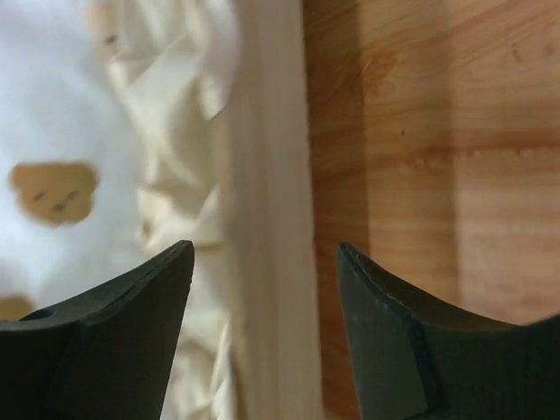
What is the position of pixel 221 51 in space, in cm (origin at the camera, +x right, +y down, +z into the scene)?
(-2.5, -6.6, 14.6)

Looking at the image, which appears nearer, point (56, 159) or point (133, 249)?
point (56, 159)

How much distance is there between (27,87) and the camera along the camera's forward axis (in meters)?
0.156

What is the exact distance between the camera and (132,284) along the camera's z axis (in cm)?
9.6

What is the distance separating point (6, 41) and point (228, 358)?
173mm

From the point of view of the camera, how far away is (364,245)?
24.5 centimetres

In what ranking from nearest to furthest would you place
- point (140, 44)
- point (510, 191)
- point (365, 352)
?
point (365, 352)
point (140, 44)
point (510, 191)

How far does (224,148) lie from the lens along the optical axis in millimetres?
158

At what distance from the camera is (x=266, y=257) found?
0.567ft

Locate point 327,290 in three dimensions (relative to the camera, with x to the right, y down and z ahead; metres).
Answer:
(0.037, 0.063, 0.278)

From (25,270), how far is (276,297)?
5.04 inches

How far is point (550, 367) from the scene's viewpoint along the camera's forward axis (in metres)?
0.038

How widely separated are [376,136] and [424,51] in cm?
5.5

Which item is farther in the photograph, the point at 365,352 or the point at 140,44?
the point at 140,44

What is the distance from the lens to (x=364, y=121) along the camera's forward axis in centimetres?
22.9

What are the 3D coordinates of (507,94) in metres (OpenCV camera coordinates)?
(0.111, -0.056, 0.169)

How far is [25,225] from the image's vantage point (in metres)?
0.171

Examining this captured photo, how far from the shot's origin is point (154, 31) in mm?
153

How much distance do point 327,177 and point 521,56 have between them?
0.436ft

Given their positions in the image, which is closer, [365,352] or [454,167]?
[365,352]

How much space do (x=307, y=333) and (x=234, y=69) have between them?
0.138m

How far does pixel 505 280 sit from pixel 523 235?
0.085 feet

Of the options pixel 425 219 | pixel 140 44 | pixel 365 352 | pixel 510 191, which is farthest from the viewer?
pixel 425 219
